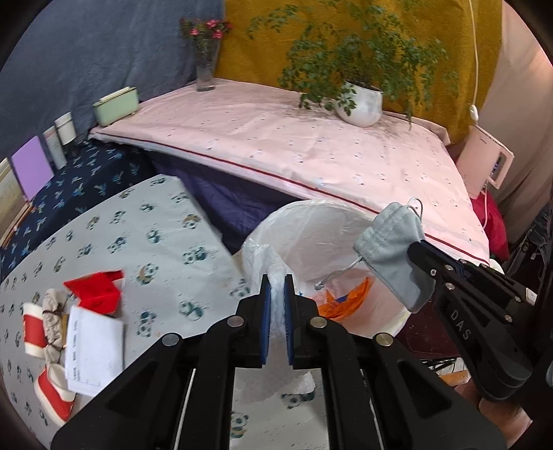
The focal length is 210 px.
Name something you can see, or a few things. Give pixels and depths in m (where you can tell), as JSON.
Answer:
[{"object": "red box", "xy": [96, 290]}, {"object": "panda-print table", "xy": [155, 235], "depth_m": 0.305}, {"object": "crumpled white paper towel", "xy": [266, 262], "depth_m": 0.136}, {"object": "white paper sheet", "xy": [93, 350]}, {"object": "white-lined trash bin", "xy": [321, 221], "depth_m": 0.386}]

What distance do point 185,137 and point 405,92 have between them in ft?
1.944

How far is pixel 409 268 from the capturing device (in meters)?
0.161

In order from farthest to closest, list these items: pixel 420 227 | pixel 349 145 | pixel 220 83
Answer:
1. pixel 220 83
2. pixel 349 145
3. pixel 420 227

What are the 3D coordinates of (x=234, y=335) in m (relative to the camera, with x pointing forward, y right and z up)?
(0.070, -0.016, -0.041)

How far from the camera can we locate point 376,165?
0.439 meters

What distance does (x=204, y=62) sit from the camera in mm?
771

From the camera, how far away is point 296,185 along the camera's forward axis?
37.8 cm

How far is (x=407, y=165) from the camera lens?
463 millimetres

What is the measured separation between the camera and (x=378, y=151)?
1.621 feet

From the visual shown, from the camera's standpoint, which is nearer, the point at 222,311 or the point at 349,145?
the point at 222,311

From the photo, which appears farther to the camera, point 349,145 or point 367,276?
point 349,145

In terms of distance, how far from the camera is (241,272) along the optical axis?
0.282m

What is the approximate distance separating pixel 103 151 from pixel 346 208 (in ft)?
2.819

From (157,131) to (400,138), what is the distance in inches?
29.84

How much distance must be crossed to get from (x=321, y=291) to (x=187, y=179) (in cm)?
59.5

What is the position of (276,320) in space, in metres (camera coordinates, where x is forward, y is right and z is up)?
(0.112, -0.001, -0.054)

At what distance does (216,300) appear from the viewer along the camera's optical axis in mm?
244
